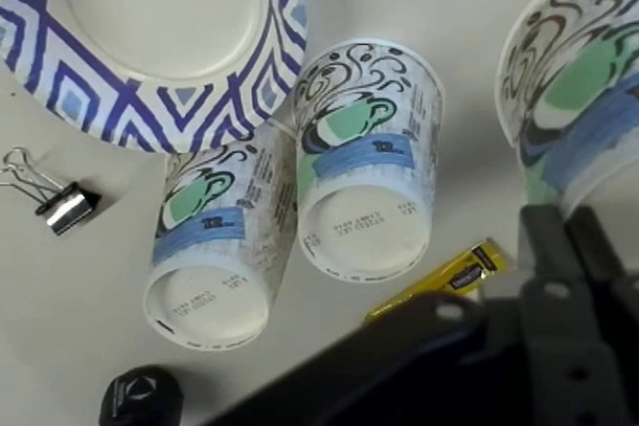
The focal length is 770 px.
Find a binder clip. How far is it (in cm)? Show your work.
Location: (64, 201)
Opposite edges: (2, 167), (85, 219)
Size in pixels = sqrt((85 - 2)^2 + (219 - 167)^2) = 98 px
True size: about 5.7 cm
Depth = focal length * true size / size in pixels = 770 * 5.7 / 98 = 44.8 cm
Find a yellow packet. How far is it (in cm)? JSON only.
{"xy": [454, 274], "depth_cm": 51.6}
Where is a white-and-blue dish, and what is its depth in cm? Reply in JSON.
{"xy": [165, 81], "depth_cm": 42.4}
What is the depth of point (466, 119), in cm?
45.5
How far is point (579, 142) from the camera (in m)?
0.175
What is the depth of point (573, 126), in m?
0.181
